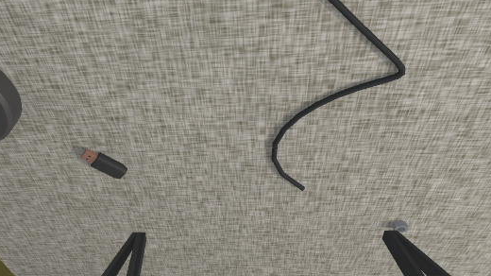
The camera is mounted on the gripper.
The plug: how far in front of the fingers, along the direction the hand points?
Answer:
Around 18.2cm.
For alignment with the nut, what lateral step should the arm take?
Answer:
18.3cm to the right.
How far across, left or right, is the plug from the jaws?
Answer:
11.6cm to the left.
